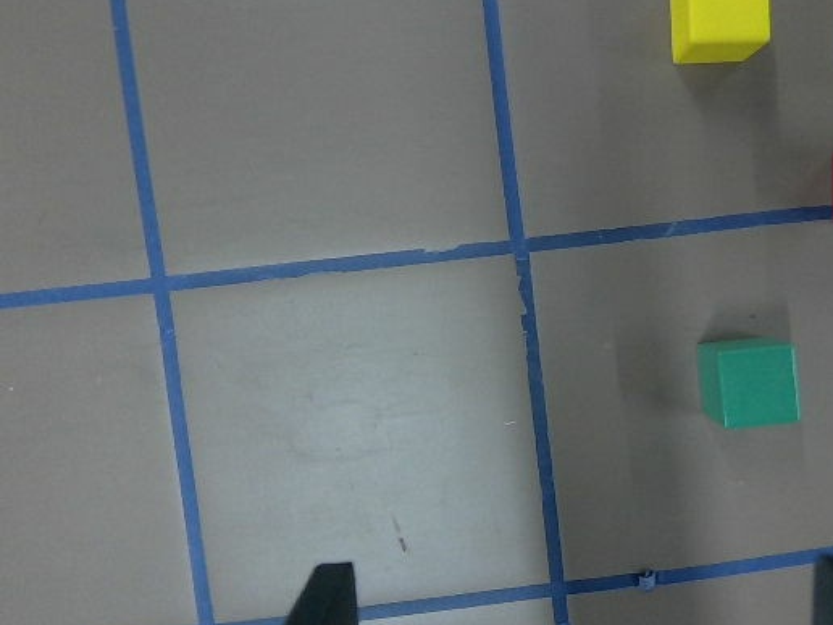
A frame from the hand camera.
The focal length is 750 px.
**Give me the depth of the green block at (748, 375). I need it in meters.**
0.462m

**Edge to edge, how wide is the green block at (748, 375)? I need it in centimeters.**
6.1cm

